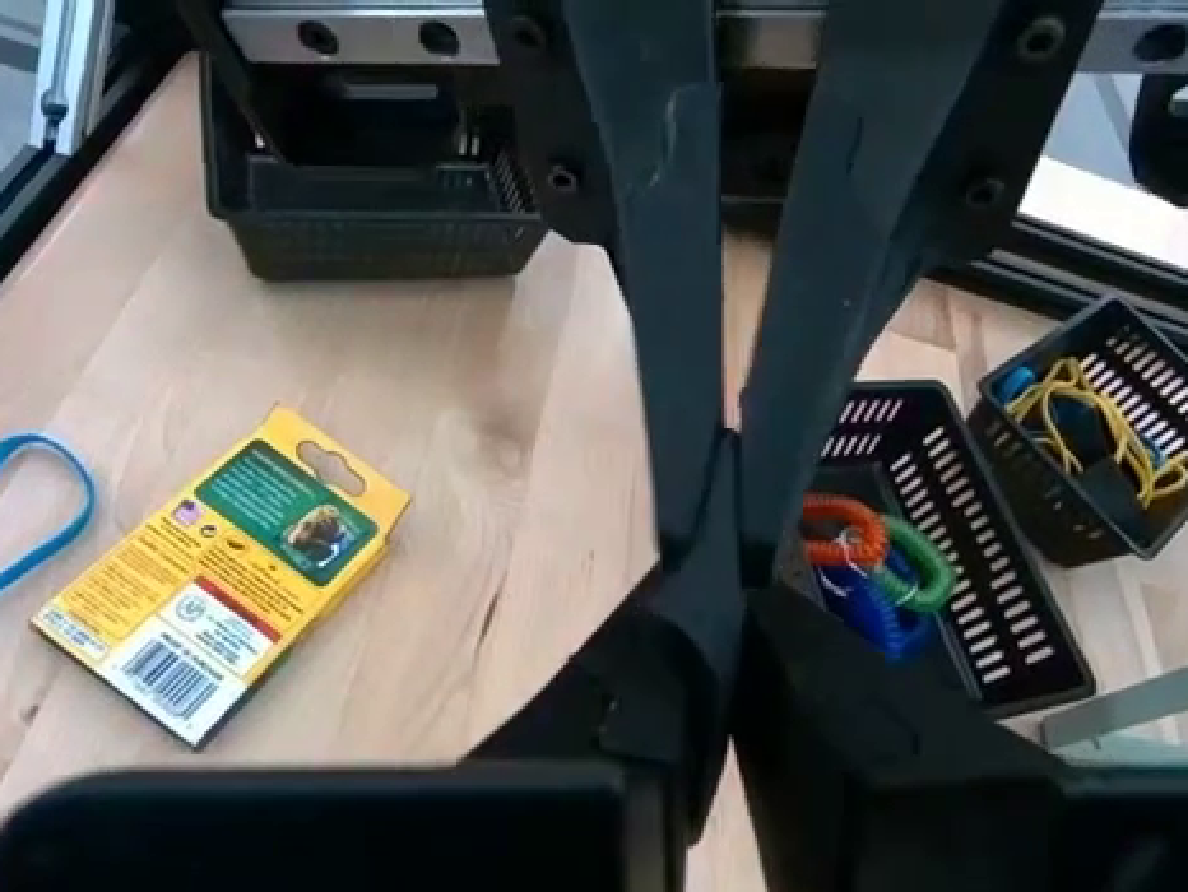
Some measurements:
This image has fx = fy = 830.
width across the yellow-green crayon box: 71 millimeters.
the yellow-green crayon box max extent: 114 millimeters.
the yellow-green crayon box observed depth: 290 millimeters.
